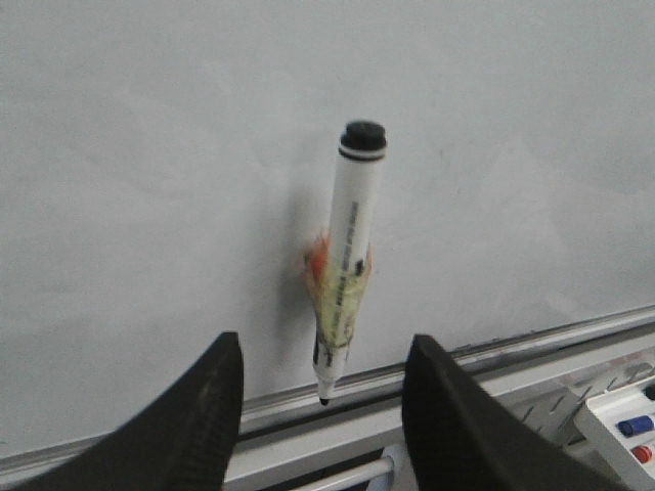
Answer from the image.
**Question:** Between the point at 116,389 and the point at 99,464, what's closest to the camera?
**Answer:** The point at 99,464 is the nearer one.

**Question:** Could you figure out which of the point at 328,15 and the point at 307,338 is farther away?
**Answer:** The more distant is the point at 307,338.

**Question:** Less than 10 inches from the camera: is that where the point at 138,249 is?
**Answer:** yes

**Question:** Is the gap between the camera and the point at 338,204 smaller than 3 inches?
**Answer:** no

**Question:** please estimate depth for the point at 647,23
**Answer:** 8.6 inches from the camera.

